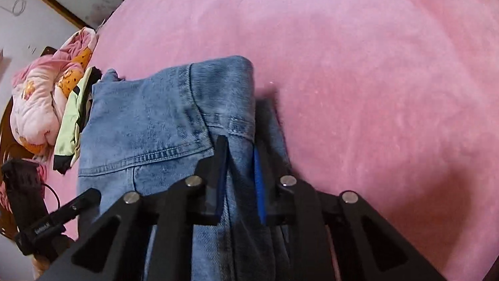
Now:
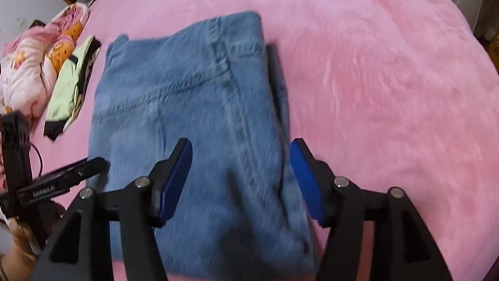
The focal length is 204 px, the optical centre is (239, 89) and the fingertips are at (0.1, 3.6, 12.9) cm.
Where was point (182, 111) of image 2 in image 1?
[159, 187]
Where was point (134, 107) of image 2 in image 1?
[114, 171]
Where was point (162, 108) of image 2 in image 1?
[138, 180]
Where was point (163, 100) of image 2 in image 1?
[138, 171]
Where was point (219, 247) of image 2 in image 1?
out of view
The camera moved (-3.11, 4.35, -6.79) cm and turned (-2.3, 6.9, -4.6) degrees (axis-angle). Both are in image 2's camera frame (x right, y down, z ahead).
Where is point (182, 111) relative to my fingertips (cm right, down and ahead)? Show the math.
Match in image 1: (159, 187)
Lens distortion: too large to triangulate
Depth by eye ≈ 19.8 cm
Right of the camera ≈ -5.8 cm
Down from the camera ≈ 2.2 cm
Offset = (right, down, depth) - fingertips = (-5.8, 2.2, 19.8) - (0.1, 3.6, 12.9) = (-5.9, -1.4, 6.9) cm
If I closed now, would that point be between the fingertips? no
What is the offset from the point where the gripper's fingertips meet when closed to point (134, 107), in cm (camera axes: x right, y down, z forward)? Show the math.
Match in image 1: (114, 171)
Lens distortion: too large to triangulate
Depth by eye ≈ 22.1 cm
Right of the camera ≈ -12.6 cm
Down from the camera ≈ 2.1 cm
Offset = (right, down, depth) - fingertips = (-12.6, 2.1, 22.1) - (0.1, 3.6, 12.9) = (-12.7, -1.5, 9.2) cm
If I closed now, would that point be between the fingertips? no
